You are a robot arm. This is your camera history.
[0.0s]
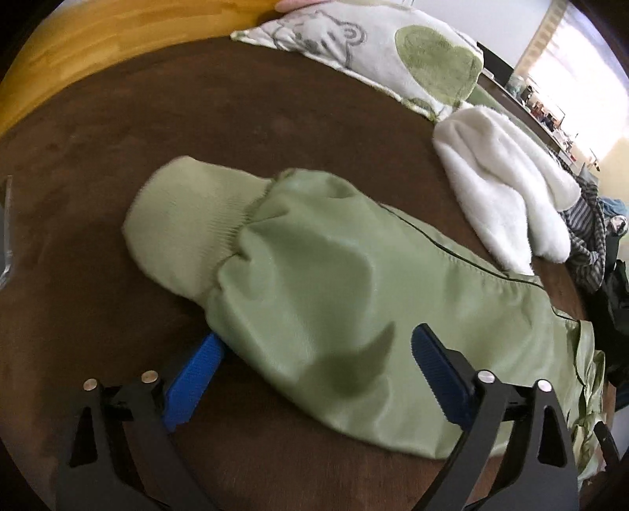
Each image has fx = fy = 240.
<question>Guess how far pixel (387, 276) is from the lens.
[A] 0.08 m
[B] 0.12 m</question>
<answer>B</answer>
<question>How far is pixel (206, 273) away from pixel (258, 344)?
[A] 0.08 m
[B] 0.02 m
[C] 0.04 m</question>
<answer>C</answer>
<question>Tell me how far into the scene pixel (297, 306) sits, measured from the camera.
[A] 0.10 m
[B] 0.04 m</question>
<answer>A</answer>
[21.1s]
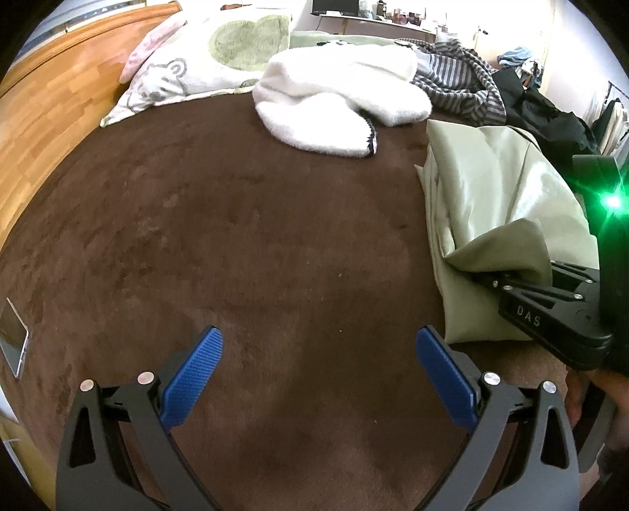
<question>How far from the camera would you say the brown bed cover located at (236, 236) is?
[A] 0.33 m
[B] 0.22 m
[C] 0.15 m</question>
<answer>B</answer>
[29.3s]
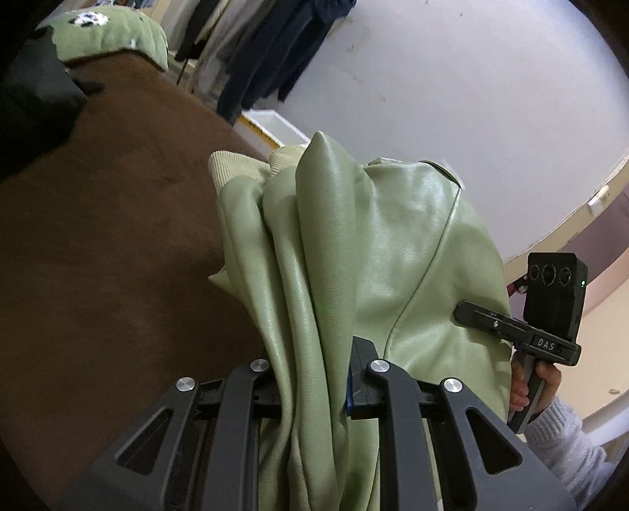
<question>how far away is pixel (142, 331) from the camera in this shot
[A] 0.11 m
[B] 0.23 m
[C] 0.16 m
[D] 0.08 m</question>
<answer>C</answer>
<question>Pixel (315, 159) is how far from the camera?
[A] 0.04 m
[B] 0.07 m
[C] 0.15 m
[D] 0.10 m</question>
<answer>D</answer>
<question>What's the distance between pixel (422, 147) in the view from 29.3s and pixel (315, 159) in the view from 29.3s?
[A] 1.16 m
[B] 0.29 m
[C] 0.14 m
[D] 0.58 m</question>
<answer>A</answer>
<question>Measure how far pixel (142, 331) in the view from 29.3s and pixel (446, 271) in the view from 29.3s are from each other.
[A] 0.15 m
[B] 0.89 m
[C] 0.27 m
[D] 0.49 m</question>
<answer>C</answer>
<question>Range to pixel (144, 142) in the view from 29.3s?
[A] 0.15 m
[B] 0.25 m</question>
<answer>B</answer>
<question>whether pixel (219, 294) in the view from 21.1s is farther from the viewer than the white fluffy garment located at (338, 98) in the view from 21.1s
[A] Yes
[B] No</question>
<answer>B</answer>
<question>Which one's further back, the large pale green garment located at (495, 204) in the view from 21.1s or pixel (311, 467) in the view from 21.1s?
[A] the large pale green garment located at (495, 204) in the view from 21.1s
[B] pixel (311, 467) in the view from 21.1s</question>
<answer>A</answer>
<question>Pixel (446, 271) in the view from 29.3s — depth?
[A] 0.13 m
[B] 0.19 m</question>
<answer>B</answer>
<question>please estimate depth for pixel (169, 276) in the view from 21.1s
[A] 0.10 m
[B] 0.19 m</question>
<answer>B</answer>
